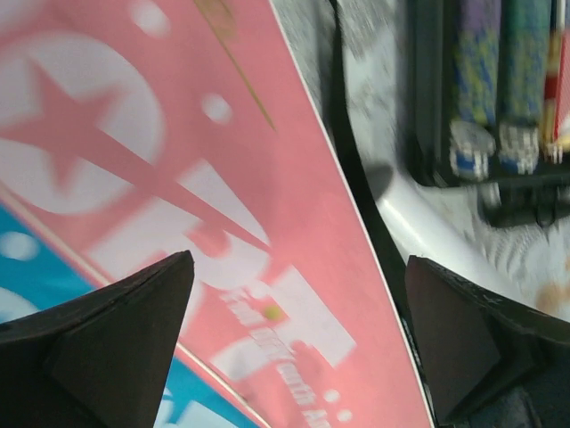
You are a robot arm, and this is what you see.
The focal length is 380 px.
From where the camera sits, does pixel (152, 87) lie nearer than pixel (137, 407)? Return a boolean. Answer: false
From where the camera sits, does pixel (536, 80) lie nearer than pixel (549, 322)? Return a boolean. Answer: false
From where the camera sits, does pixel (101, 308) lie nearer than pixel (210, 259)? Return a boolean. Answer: true
